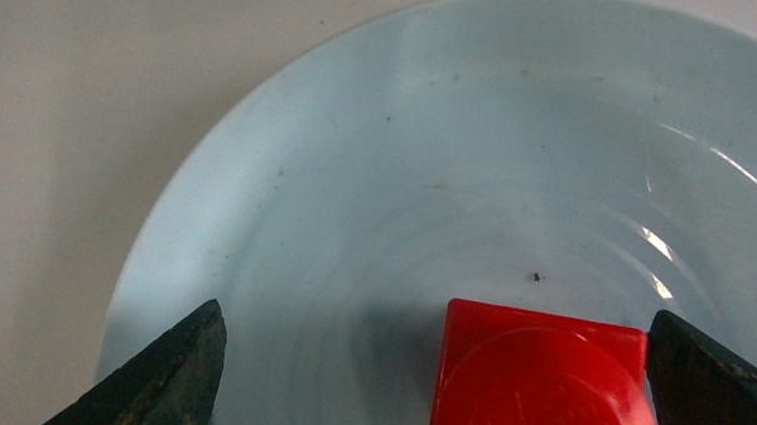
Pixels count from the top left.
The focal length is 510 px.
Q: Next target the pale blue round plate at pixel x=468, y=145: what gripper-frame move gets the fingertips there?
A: 10mm right; 19mm up; 43mm forward
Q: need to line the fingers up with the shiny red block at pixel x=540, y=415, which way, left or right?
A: right
